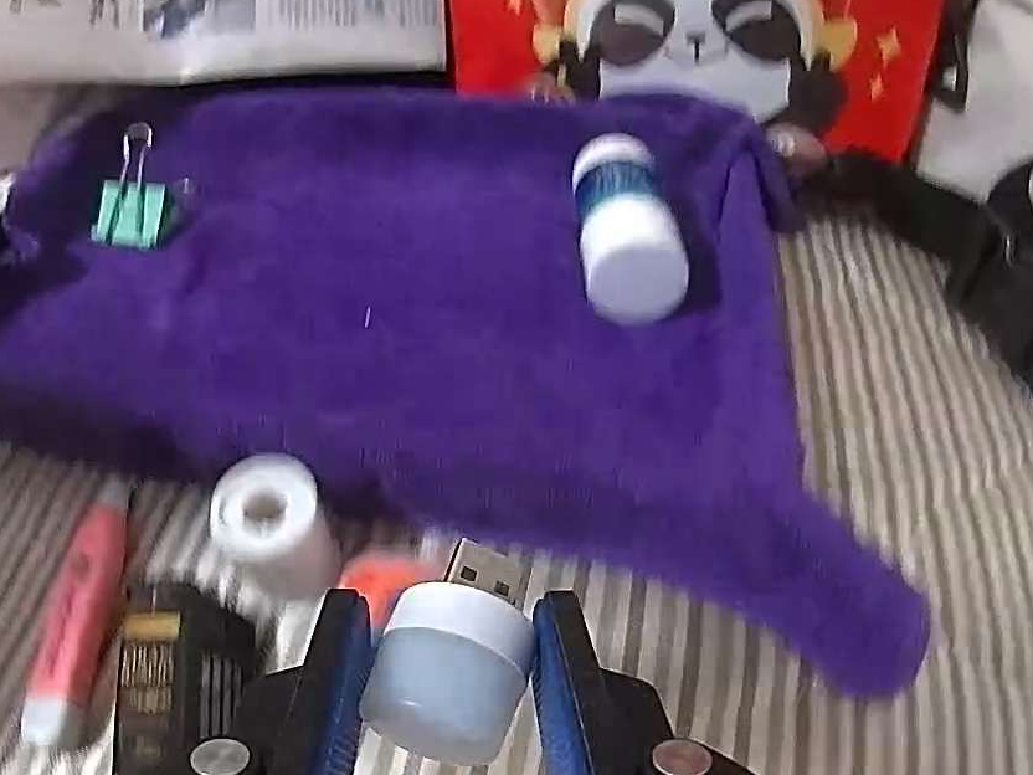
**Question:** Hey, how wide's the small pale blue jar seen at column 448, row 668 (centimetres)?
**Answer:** Something like 2.2 cm.

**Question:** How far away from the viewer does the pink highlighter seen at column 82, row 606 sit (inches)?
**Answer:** The pink highlighter seen at column 82, row 606 sits about 7.6 in away.

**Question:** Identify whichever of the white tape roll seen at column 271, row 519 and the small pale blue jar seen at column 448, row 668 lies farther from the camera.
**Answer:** The more distant is the white tape roll.

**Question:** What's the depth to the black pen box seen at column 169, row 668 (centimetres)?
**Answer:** Roughly 18.0 cm.

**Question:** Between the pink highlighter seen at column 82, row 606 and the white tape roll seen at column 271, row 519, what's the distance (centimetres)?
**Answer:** ~6.3 cm

